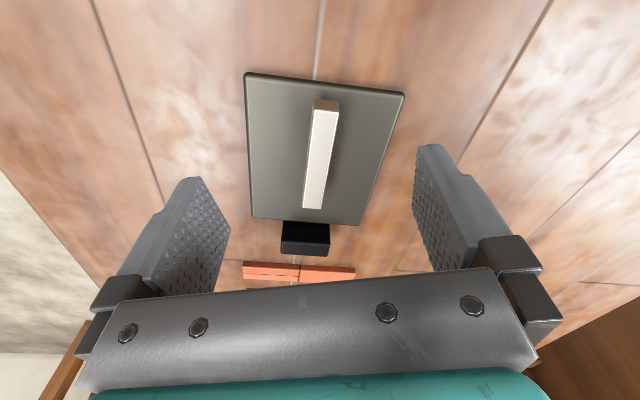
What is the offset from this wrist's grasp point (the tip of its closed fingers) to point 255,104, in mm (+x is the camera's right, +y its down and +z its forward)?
(-45, -68, 74)

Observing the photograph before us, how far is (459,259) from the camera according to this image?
0.274 feet

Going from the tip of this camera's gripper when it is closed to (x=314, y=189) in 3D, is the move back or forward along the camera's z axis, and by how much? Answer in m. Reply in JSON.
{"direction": "forward", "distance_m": 0.099}

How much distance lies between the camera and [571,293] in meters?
0.43

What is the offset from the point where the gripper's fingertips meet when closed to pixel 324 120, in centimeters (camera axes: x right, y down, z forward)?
(0.7, -5.1, 5.6)

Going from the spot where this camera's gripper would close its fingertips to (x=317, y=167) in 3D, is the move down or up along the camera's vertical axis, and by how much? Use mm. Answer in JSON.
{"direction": "up", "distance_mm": 22}

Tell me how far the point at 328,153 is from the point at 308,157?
0.61 inches

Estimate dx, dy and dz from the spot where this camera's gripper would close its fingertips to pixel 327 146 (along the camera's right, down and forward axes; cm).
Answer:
(0.9, -3.6, 7.0)

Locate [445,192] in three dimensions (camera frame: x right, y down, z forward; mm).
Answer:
(42, -3, 92)

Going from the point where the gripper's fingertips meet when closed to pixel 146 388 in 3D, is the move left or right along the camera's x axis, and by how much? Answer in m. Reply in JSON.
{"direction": "left", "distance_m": 0.033}

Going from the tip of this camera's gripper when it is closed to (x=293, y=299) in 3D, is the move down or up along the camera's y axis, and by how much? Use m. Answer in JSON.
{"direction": "down", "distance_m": 0.027}

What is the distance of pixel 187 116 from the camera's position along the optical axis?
0.719 ft

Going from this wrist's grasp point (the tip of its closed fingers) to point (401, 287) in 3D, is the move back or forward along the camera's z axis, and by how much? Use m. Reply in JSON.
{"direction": "back", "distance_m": 0.068}

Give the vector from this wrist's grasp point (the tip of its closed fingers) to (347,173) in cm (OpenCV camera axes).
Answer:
(2.9, -2.1, 11.9)

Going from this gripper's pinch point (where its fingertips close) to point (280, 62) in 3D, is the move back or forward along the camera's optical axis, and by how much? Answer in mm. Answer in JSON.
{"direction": "forward", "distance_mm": 61}

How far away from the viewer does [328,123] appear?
0.19 metres

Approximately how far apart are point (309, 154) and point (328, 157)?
0.01m

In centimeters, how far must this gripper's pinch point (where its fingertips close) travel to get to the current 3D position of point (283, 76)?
10.9

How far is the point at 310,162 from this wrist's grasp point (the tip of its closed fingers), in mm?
84

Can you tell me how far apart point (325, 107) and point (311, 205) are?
90 millimetres
